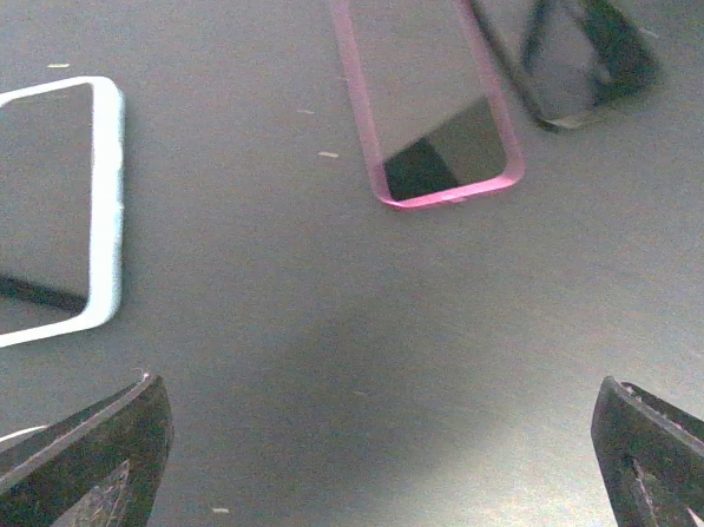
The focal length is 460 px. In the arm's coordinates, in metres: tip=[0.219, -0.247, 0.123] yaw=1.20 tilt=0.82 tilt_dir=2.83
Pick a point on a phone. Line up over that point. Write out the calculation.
Phone: at (61, 126)
Where the gripper would land: (400, 418)
Error right in the picture ≈ -0.201 m
Error up in the picture ≈ 0.161 m
Picture right, in the arm's axes = (cos(yaw), sin(yaw)) = (cos(1.20), sin(1.20)) = (0.362, 0.932)
Picture up, in the arm's axes = (-sin(yaw), cos(yaw)) = (-0.932, 0.362)
Move = error right × picture right + error up × picture up = -0.201 × (0.362, 0.932) + 0.161 × (-0.932, 0.362) = (-0.223, -0.129) m
Target = tip + move = (0.219, -0.247) + (-0.223, -0.129) = (-0.004, -0.376) m
Length of the move = √((-0.223)² + (-0.129)²) = 0.258 m
Lined up already (within 0.02 m)? 0.258 ≥ 0.02, so no
